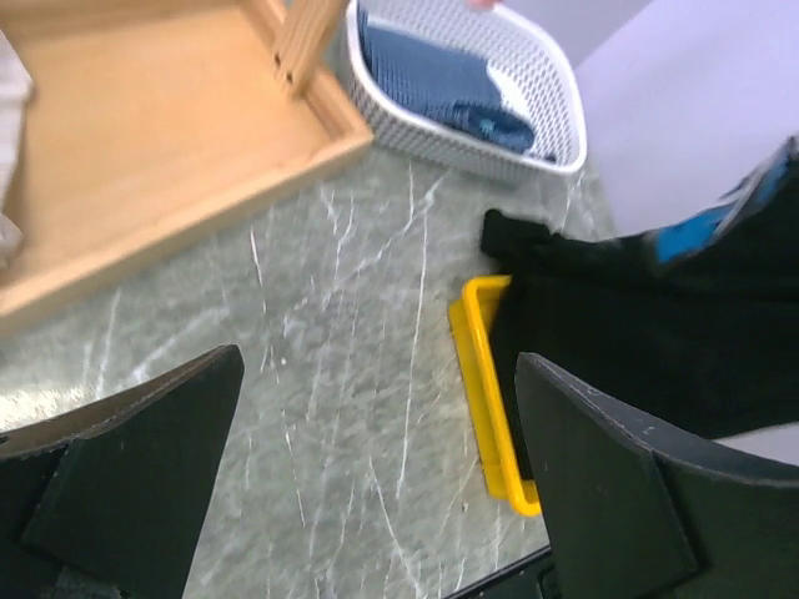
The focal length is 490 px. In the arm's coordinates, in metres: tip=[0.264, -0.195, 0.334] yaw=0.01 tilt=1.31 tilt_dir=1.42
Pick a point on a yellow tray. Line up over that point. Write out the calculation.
Yellow tray: pixel (472, 312)
Going straight down, the gripper lands at: (196, 445)
Error right in the picture ≈ 0.243 m
Error up in the picture ≈ 0.146 m
Picture right, in the arm's axes = (cos(yaw), sin(yaw)) = (cos(0.01), sin(0.01)) = (1.000, 0.010)
Picture up, in the arm's axes = (-sin(yaw), cos(yaw)) = (-0.010, 1.000)
Move = error right × picture right + error up × picture up = 0.243 × (1.000, 0.010) + 0.146 × (-0.010, 1.000) = (0.242, 0.148) m
Goal = tip + move = (0.264, -0.195) + (0.242, 0.148) = (0.506, -0.047) m
Length of the move = √(0.242² + 0.148²) = 0.284 m
Lined up to begin with (within 0.02 m)? 0.284 ≥ 0.02, so no
